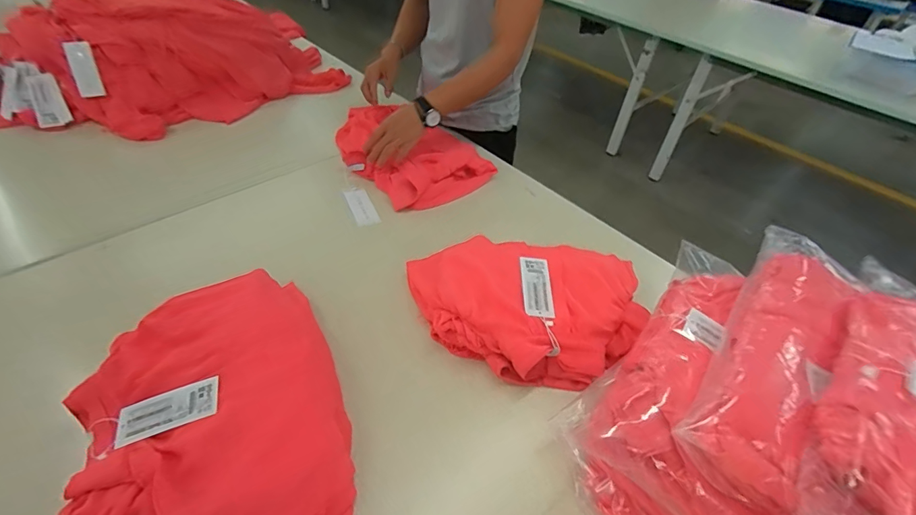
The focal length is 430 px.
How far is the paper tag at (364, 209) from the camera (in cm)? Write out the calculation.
Edge pixels: (352, 187), (370, 225)
Actual size: about 9.2 cm
Apparent size = sqrt((370 - 352)^2 + (225 - 187)^2) = 42 px
Depth = focal length * actual size / apparent size = 430 * 9.2 / 42 = 94.2 cm
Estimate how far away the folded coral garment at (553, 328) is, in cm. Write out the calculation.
Edge pixels: (407, 284), (649, 313)
Actual size: about 41.9 cm
Apparent size = sqrt((649 - 407)^2 + (313 - 284)^2) = 244 px
Depth = focal length * actual size / apparent size = 430 * 41.9 / 244 = 73.8 cm
